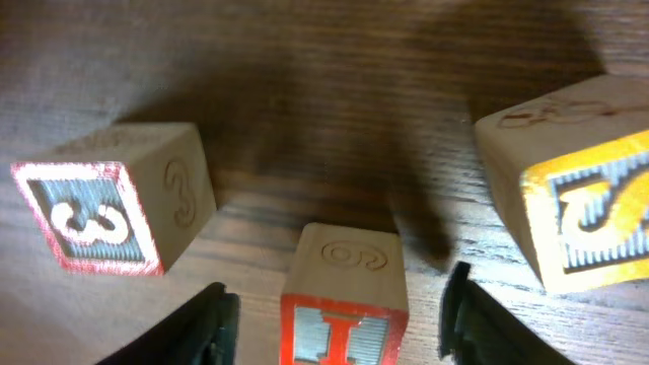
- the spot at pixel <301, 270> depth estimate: 3.3in
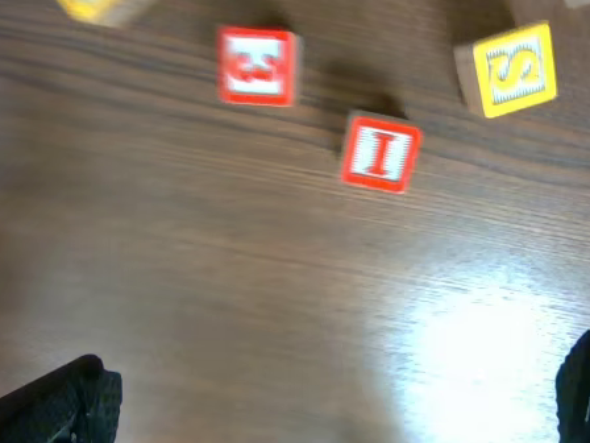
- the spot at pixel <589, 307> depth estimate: 9.5in
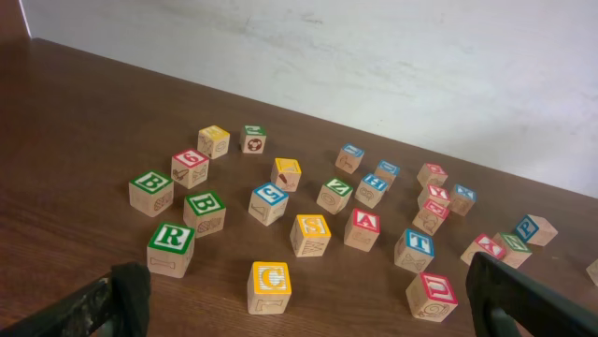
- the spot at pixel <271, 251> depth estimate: 12.1in
